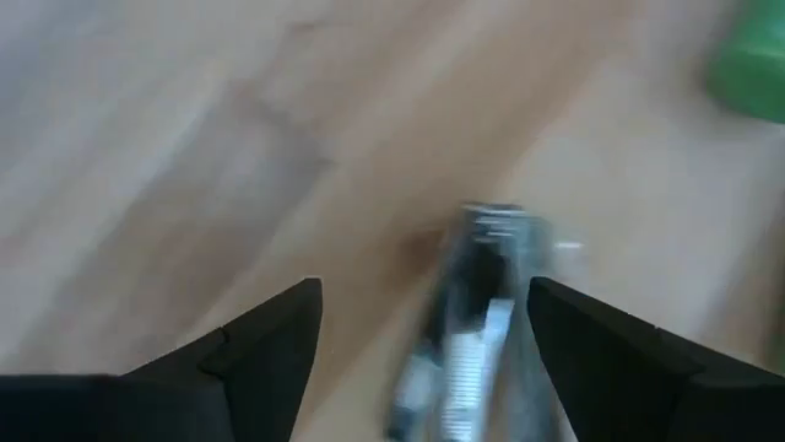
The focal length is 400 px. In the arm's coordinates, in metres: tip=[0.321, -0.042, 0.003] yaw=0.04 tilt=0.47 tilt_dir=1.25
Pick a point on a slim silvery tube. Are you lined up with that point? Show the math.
Slim silvery tube: pixel (472, 322)
Spot straight below the gripper: (418, 290)
Error right in the picture ~ 0.015 m
Error up in the picture ~ -0.009 m
Picture right, in the arm's axes = (cos(yaw), sin(yaw)) = (cos(0.04), sin(0.04)) = (0.999, 0.040)
Picture up, in the arm's axes = (-sin(yaw), cos(yaw)) = (-0.040, 0.999)
Move = error right * picture right + error up * picture up = 0.015 * (0.999, 0.040) + (-0.009) * (-0.040, 0.999) = (0.015, -0.008) m
Target = tip + move = (0.321, -0.042) + (0.015, -0.008) = (0.336, -0.050) m
Length of the move = sqrt(0.015**2 + (-0.008)**2) = 0.017 m
Lined up (within 0.02 m)? 0.017 < 0.02, so yes
